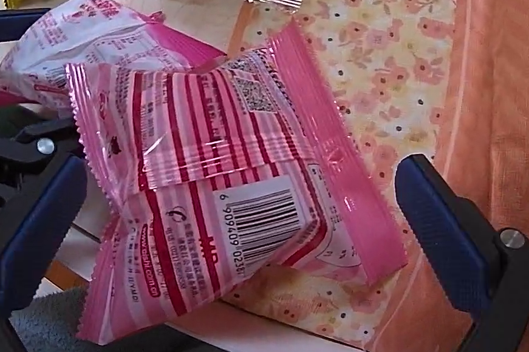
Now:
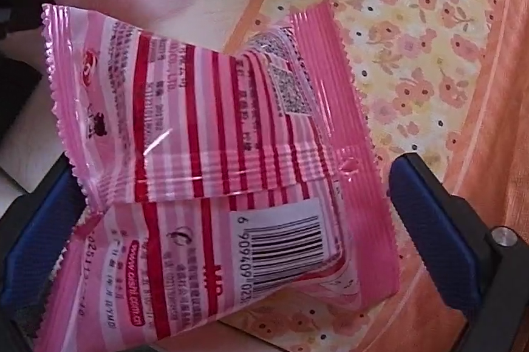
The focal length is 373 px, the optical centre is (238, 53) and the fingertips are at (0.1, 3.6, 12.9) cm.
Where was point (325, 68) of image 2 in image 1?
[303, 76]
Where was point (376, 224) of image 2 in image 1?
[369, 204]
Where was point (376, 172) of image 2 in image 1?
[357, 155]
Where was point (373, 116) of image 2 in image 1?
[355, 108]
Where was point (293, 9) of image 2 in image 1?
[270, 31]
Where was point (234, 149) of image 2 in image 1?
[208, 142]
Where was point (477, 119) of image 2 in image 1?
[458, 90]
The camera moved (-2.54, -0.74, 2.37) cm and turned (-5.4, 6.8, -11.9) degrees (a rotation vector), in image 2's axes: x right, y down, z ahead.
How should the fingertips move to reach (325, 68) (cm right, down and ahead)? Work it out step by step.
In image 1: (303, 76)
Lens distortion: small
Corrected for the turn = (303, 76) rotated by (5.4, -6.8, 11.9) degrees = (256, 49)
Disparity in x = 256 − 325 = -69 px
Pixels from centre = 256 − 238 = 18 px
Depth = (focal length × move right − pixels from centre × move ahead) / disparity = (373 × (-2.54) − 18 × 2.37) / (-69) = (-947.42 − 42.66) / (-69) = -990.08 / (-69) = 14.3 cm
Right of the camera = (x − centre x) × depth / focal length = (325 − 238) × 14.3 / 373 = 3.3 cm
Down from the camera = (y − centre y) × depth / focal length = (68 − 53) × 14.3 / 373 = 0.6 cm
From the fingertips = (right, down, depth) − fingertips = (3.3, 0.6, 14.3) − (0.1, 3.6, 12.9) = (3.2, -3.0, 1.4) cm
If I closed now, would that point be between the fingertips? no
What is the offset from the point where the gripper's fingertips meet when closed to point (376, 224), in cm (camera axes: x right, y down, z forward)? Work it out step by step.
In image 1: (369, 204)
Lens distortion: too large to triangulate
Depth ≈ 11.3 cm
Right of the camera ≈ 4.8 cm
Down from the camera ≈ 5.9 cm
From the fingertips = (right, down, depth) − fingertips = (4.8, 5.9, 11.3) − (0.1, 3.6, 12.9) = (4.7, 2.3, -1.6) cm
If I closed now, would that point be between the fingertips? maybe
